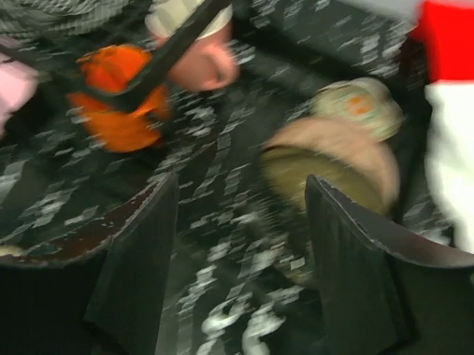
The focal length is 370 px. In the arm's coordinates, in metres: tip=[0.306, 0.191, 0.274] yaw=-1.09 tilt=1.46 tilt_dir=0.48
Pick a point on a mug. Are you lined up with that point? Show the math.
Mug: pixel (208, 67)
Going straight down, the gripper lands at: (237, 297)
Error right in the picture: about -0.035 m
Error up in the picture: about 0.219 m
Picture right, in the arm's axes = (cos(yaw), sin(yaw)) = (cos(-1.09), sin(-1.09)) = (0.462, -0.887)
Picture up, in the arm's axes = (-sin(yaw), cos(yaw)) = (0.887, 0.462)
Move = error right * picture right + error up * picture up = -0.035 * (0.462, -0.887) + 0.219 * (0.887, 0.462) = (0.178, 0.132) m
Target = tip + move = (0.306, 0.191) + (0.178, 0.132) = (0.484, 0.323) m
Length of the move = sqrt(0.178^2 + 0.132^2) = 0.222 m
Lined up (within 0.02 m)? 0.222 >= 0.02, so no
